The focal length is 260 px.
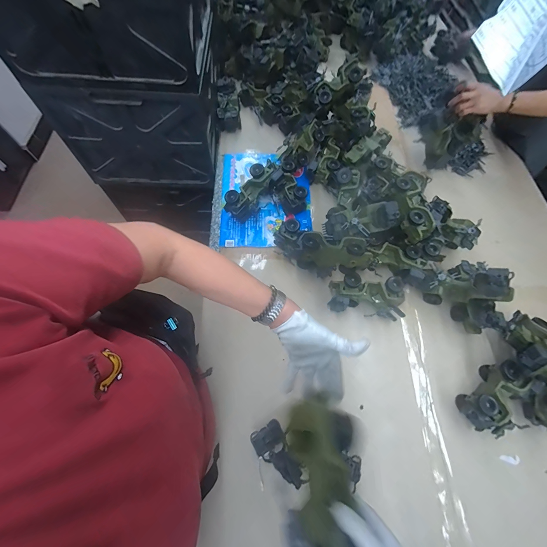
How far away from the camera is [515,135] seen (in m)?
1.00

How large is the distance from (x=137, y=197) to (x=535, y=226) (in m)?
1.46

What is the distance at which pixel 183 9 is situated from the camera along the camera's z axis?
1.887 feet

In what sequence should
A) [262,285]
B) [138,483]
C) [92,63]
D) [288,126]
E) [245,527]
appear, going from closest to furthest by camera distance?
[138,483] < [262,285] < [245,527] < [92,63] < [288,126]

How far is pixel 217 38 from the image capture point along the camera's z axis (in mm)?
1046

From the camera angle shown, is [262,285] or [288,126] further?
[288,126]

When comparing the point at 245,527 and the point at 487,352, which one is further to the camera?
the point at 487,352

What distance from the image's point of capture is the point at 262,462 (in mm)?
553

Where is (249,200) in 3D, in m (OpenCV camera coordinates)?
(-0.073, -0.220, 0.774)

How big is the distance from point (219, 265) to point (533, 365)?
0.72 metres

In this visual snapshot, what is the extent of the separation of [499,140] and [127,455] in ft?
4.88

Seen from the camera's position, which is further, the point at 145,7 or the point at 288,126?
the point at 288,126

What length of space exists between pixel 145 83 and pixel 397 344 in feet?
3.00

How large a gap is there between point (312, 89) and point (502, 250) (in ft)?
2.71

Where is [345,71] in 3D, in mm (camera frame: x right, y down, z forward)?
(230, -648, 825)

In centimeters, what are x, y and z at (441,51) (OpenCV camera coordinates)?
(83.9, -110.9, 128.9)

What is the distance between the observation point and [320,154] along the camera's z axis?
923 mm

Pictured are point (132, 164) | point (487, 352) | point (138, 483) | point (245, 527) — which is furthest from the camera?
point (132, 164)

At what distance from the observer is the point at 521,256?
0.85 m

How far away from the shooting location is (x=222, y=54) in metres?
1.07

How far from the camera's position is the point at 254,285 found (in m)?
0.39

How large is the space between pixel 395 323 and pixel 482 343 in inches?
9.19

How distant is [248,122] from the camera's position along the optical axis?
1059 millimetres
